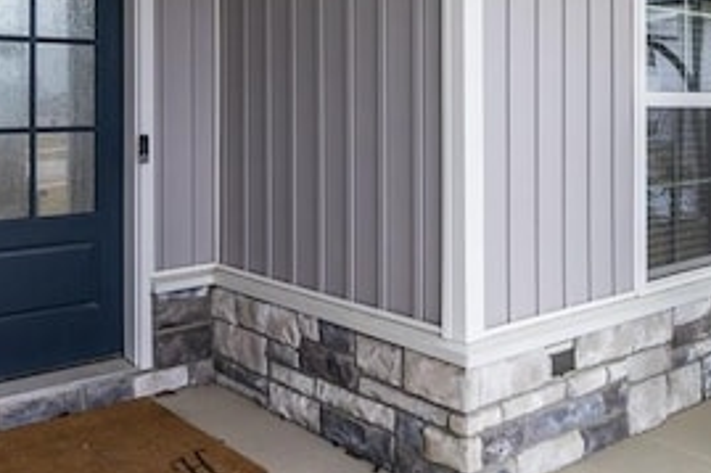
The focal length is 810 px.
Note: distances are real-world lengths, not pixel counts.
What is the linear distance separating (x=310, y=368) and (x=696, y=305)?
1.85 metres

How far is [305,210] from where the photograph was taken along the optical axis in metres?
3.51

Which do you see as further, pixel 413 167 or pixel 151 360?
pixel 151 360

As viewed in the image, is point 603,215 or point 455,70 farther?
point 603,215

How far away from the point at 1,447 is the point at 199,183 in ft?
4.89

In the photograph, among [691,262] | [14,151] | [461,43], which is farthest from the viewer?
[691,262]

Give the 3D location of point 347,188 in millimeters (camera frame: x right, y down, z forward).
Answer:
(-45, -201, 3312)

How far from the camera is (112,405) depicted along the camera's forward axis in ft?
12.0

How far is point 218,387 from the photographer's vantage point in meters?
4.00

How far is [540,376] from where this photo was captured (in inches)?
127

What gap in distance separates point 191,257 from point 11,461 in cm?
128

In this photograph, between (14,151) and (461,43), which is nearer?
(461,43)

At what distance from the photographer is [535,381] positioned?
3.20 m

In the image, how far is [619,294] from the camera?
361cm

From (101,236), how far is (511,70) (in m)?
2.01

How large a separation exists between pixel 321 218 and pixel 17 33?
1.57 m

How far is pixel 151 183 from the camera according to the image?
3768mm

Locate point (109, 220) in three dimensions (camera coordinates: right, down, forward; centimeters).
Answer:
(-118, -8, 377)

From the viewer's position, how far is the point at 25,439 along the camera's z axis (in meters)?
3.26

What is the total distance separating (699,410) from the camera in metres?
4.01

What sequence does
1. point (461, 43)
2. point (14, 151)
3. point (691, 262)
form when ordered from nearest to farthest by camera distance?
point (461, 43) → point (14, 151) → point (691, 262)

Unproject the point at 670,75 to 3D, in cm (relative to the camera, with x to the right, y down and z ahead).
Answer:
(140, -75, 386)

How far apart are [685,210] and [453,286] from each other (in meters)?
1.68
